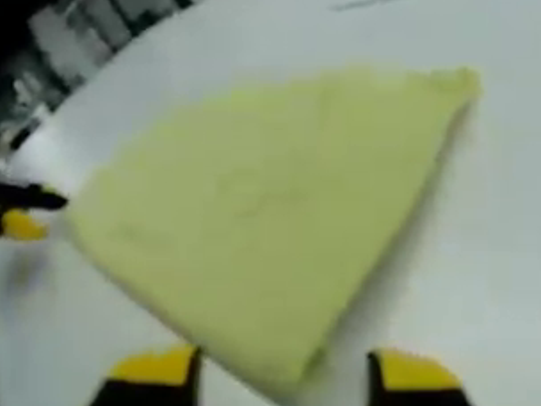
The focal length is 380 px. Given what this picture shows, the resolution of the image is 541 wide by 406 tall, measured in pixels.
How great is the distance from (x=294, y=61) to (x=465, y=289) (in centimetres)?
30.3

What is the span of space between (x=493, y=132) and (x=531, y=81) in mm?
52

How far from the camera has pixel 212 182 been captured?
26.8 cm

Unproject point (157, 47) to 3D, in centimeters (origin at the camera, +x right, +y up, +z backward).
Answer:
(-34.4, 46.5, -102.0)

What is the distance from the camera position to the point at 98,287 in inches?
10.16

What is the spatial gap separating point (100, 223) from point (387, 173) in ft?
0.870

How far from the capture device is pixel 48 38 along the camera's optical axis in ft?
15.013

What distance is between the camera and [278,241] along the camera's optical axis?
192 mm

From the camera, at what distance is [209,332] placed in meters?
0.173

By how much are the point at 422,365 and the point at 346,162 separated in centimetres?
13.0

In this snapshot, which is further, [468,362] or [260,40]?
[260,40]

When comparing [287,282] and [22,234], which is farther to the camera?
[22,234]

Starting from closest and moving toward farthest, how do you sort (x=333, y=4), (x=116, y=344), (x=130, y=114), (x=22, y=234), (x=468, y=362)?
(x=468, y=362) < (x=116, y=344) < (x=22, y=234) < (x=333, y=4) < (x=130, y=114)

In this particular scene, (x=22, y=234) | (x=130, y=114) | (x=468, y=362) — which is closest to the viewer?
(x=468, y=362)

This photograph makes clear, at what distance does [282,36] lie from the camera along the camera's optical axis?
447 mm

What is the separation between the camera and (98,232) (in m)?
0.315

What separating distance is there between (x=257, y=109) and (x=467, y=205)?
20.9cm

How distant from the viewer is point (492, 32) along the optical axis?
8.81 inches

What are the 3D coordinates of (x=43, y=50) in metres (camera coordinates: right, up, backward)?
(-3.492, 2.260, -4.590)

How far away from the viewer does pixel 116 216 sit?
0.319 metres

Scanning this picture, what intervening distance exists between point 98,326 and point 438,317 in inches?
8.20

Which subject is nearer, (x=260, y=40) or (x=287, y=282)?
(x=287, y=282)

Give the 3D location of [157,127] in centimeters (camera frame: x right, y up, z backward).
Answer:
(-13.7, 9.0, -43.1)
